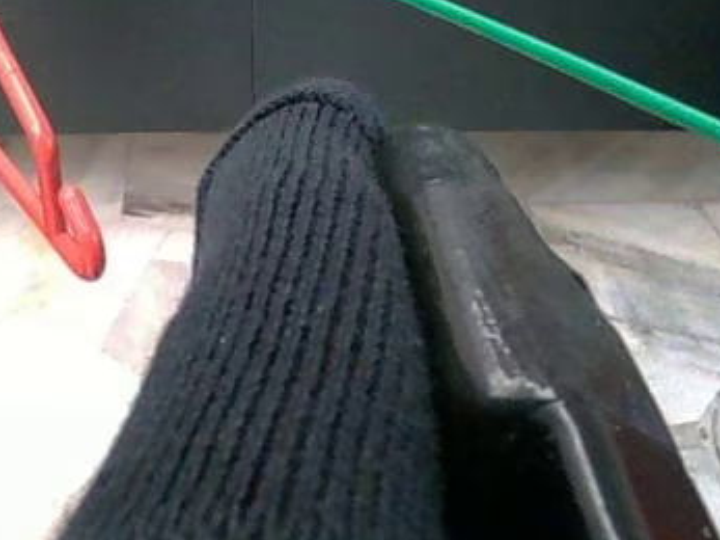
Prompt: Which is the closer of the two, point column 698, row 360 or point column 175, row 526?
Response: point column 175, row 526

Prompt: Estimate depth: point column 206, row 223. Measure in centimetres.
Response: 7.8 centimeters

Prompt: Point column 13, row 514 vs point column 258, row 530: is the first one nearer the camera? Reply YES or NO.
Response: NO

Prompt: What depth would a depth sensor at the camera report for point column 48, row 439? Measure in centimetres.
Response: 100.5 centimeters

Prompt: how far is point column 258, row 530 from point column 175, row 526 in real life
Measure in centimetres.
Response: 0.7 centimeters

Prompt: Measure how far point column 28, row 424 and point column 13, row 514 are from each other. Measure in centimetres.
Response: 12.7 centimeters

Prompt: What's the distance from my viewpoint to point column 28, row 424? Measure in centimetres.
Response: 101.8 centimeters

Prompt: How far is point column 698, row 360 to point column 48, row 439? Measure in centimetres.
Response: 85.6 centimeters

